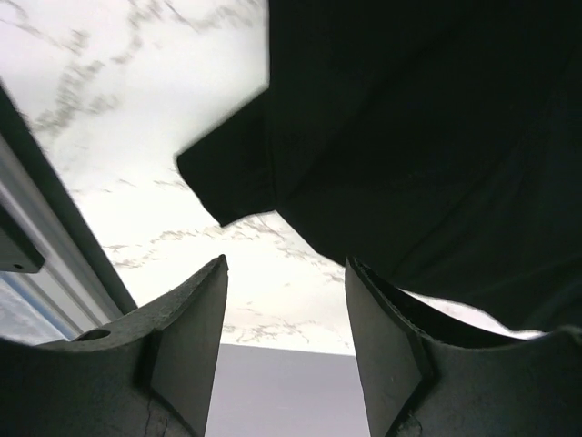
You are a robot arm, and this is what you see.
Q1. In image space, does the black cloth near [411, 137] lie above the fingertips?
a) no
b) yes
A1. b)

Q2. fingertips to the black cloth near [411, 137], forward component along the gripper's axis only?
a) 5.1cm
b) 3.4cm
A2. a)

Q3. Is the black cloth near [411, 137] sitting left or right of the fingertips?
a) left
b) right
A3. b)

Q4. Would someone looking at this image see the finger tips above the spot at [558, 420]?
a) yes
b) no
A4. a)

